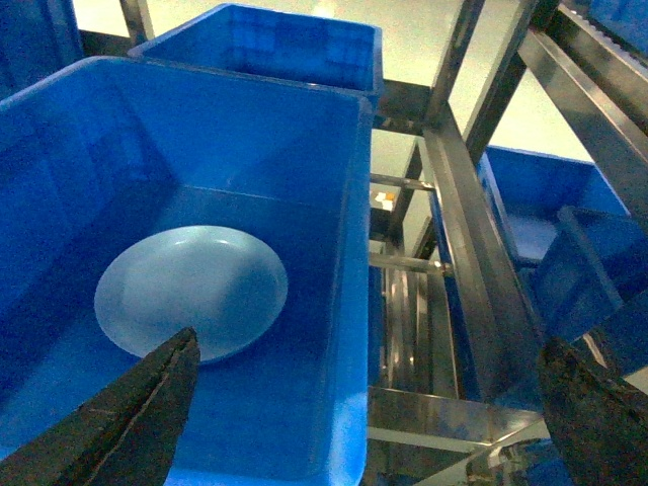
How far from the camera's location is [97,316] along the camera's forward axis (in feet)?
1.210

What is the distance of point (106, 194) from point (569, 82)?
0.640m

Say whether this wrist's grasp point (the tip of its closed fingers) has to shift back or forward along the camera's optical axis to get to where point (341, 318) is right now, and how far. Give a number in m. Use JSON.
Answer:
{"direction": "forward", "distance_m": 0.117}

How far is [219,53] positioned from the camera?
2.610 feet

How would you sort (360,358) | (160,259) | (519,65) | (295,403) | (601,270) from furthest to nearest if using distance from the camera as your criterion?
1. (519,65)
2. (601,270)
3. (160,259)
4. (295,403)
5. (360,358)

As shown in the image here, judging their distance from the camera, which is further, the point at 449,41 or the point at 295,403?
the point at 449,41

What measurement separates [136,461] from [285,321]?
34.6 cm

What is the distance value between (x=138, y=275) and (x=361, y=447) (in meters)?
0.348

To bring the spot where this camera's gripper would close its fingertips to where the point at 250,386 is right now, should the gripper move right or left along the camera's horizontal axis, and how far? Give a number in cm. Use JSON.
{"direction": "left", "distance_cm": 8.0}

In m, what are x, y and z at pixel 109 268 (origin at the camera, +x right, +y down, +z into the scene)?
(-0.223, 0.017, 0.410)

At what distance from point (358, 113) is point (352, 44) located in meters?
0.504

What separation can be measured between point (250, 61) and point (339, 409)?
0.873 meters

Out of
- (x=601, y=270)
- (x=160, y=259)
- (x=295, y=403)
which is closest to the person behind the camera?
(x=295, y=403)

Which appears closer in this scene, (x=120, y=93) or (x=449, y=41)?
(x=120, y=93)

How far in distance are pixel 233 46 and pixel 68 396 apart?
763mm

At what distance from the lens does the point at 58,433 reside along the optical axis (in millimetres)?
66

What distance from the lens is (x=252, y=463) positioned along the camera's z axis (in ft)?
1.036

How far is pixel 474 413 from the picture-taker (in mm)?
376

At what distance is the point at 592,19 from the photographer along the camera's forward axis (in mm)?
819

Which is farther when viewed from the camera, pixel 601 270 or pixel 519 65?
pixel 519 65

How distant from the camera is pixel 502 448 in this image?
36.9 centimetres

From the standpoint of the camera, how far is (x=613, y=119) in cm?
46.1

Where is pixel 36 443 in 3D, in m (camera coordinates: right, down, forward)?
(-0.047, 0.031, 0.065)

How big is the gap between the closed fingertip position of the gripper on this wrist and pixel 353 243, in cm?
16.8

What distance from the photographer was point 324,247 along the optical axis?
50.8 cm

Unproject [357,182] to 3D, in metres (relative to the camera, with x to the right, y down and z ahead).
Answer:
(0.023, -0.056, 0.330)

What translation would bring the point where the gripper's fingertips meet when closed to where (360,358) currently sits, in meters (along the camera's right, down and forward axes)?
(0.006, 0.030, 0.098)
